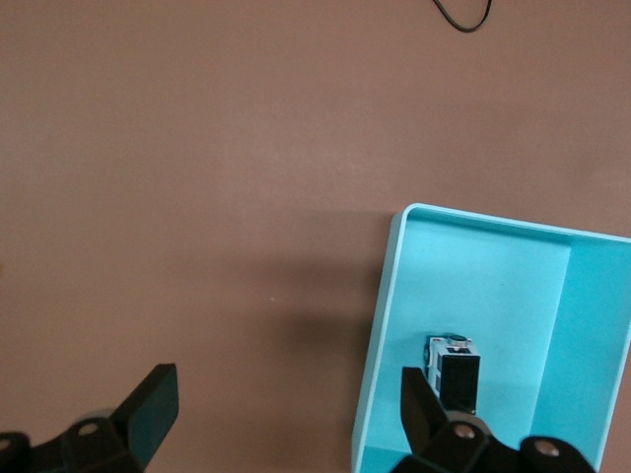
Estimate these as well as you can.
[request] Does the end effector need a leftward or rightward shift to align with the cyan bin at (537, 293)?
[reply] That's right.
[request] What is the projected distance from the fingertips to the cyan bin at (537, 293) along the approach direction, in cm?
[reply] 29.7 cm along the approach axis.
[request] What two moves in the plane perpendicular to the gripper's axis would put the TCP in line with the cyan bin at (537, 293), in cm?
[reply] Go 28.5 cm to the right and 4.3 cm down.
